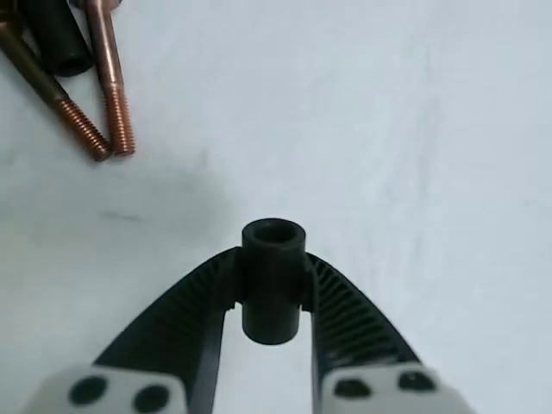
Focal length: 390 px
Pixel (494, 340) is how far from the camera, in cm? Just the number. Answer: 18.0
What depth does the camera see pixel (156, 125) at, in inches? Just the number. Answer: 6.7
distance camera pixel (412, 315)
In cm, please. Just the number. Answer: 17.7
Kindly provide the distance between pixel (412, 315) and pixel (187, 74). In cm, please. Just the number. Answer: 14.8
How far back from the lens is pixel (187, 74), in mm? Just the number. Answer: 173
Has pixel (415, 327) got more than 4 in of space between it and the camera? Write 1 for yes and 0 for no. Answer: 1
